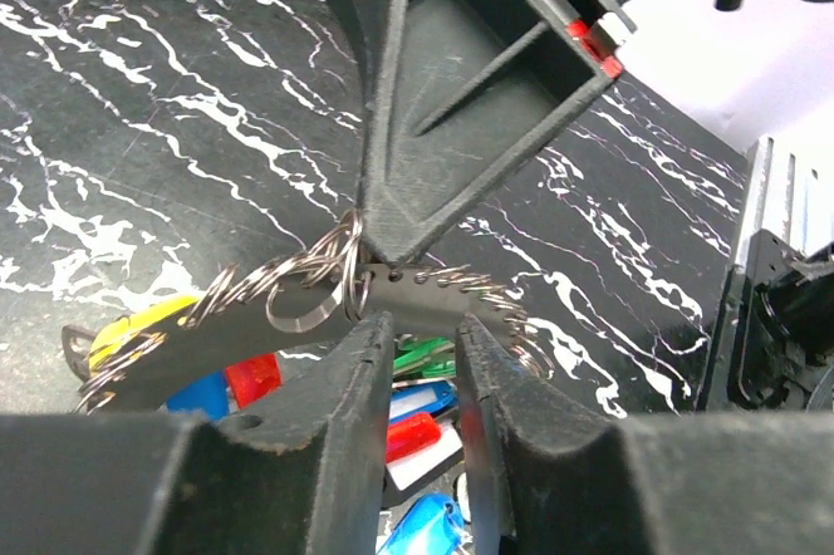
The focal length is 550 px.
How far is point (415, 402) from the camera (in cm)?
21.0
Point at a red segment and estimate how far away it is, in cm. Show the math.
Location: (254, 376)
Opposite edges: (231, 389), (279, 370)
Apparent size = √((279 − 231)² + (389 − 370)²) = 52 px
Real size ≈ 1.6 cm
Distance = focal length × real size / apparent size = 550 × 1.6 / 52 = 16.9 cm
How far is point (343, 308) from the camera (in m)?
0.14
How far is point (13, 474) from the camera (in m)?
0.03
